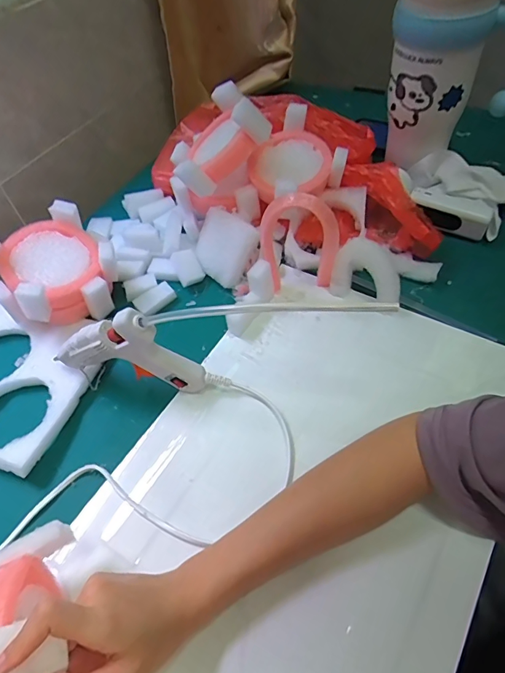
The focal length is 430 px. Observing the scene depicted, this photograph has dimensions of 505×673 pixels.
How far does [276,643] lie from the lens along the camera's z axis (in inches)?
12.81

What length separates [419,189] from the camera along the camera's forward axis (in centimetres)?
54.5

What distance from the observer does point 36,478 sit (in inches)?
15.97

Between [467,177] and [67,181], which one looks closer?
[467,177]

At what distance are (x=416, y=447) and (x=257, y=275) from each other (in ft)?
0.783

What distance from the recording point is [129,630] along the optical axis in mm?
258

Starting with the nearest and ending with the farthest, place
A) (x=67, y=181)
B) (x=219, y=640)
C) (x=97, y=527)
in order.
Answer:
1. (x=219, y=640)
2. (x=97, y=527)
3. (x=67, y=181)

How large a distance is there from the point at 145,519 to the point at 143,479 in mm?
35

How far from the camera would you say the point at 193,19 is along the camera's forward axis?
79.6 centimetres

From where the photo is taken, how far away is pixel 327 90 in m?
0.769

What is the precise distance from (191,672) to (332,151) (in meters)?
0.529

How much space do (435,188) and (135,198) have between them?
398mm

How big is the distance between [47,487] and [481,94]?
2.333 ft

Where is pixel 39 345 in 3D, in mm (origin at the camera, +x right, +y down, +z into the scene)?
(-239, 10, 486)

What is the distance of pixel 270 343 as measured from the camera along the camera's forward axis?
18.24 inches

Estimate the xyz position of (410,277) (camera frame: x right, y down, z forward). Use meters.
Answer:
(0.184, -0.069, 0.507)

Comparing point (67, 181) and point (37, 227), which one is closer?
point (37, 227)

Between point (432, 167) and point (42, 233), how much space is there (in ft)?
1.575

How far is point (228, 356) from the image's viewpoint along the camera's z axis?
18.14 inches

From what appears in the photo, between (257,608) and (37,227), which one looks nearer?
(257,608)

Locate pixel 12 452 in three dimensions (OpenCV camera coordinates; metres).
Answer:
(-0.218, 0.105, 0.393)

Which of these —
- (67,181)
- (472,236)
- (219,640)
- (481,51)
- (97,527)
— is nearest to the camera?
(219,640)

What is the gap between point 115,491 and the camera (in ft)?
1.254
